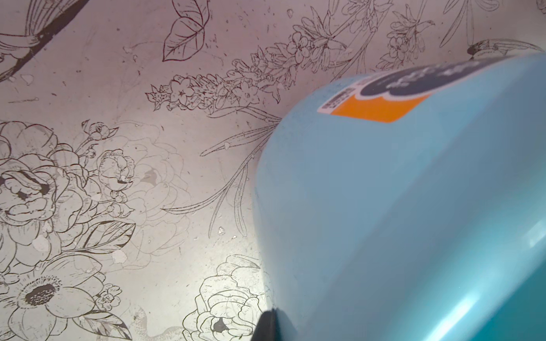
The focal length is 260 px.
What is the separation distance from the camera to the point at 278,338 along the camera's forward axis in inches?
3.08

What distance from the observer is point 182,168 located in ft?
0.773

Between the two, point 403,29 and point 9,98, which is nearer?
point 9,98

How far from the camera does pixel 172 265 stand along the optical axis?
0.811ft

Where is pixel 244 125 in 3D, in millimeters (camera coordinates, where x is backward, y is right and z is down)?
(-239, -25, -37)

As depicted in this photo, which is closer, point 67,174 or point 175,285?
point 67,174

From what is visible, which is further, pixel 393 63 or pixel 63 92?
pixel 393 63

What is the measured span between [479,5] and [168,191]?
352mm

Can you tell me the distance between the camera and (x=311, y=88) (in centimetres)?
24.3

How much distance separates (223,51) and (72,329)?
26.1cm

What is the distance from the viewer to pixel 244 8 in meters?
0.225

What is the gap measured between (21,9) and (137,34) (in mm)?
74

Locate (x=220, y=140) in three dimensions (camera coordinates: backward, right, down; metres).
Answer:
(-0.237, -0.045, -0.024)

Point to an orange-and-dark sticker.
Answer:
(371, 107)

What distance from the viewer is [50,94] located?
212mm

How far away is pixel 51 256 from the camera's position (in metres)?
0.229

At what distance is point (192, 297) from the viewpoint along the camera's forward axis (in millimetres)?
255

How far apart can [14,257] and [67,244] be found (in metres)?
0.038
